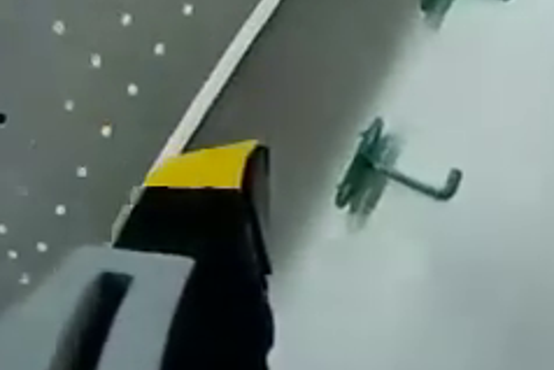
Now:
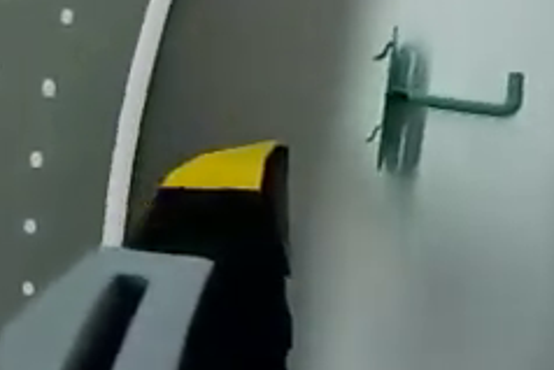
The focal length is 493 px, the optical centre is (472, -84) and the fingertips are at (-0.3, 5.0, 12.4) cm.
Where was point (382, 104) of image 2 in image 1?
[353, 163]
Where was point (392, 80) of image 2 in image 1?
[366, 150]
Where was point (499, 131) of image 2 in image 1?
[438, 209]
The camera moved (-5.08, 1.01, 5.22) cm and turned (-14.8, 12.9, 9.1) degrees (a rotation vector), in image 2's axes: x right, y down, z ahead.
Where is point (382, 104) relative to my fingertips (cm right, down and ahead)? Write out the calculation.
In image 1: (353, 163)
Lens distortion: large, but it mostly cancels out here
Corrected for the turn = (353, 163) rotated by (14.8, -12.9, -9.1) degrees = (276, 54)
Disparity in x = 276 - 382 = -106 px
Pixels from centre = 276 - 472 = -196 px
Depth = (focal length * move right - pixels from centre * move ahead) / disparity = (493 * (-5.08) - (-196) * 5.22) / (-106) = (-2504.44 - (-1023.12)) / (-106) = -1481.32 / (-106) = 14.0 cm
Right of the camera ≈ -2.7 cm
Down from the camera ≈ 5.7 cm
From the fingertips = (right, down, depth) - fingertips = (-2.7, 5.7, 14.0) - (-0.3, 5.0, 12.4) = (-2.4, 0.7, 1.6) cm
Would closing now pinch that exact spot? no
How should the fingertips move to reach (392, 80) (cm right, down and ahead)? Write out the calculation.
In image 1: (366, 150)
Lens distortion: large, but it mostly cancels out here
Corrected for the turn = (366, 150) rotated by (14.8, -12.9, -9.1) degrees = (286, 40)
Disparity in x = 286 - 392 = -106 px
Pixels from centre = 286 - 472 = -186 px
Depth = (focal length * move right - pixels from centre * move ahead) / disparity = (493 * (-5.08) - (-186) * 5.22) / (-106) = (-2504.44 - (-970.92)) / (-106) = -1533.52 / (-106) = 14.5 cm
Right of the camera ≈ -2.5 cm
Down from the camera ≈ 5.0 cm
From the fingertips = (right, down, depth) - fingertips = (-2.5, 5.0, 14.5) - (-0.3, 5.0, 12.4) = (-2.2, 0.0, 2.1) cm
Would closing now pinch that exact spot? no
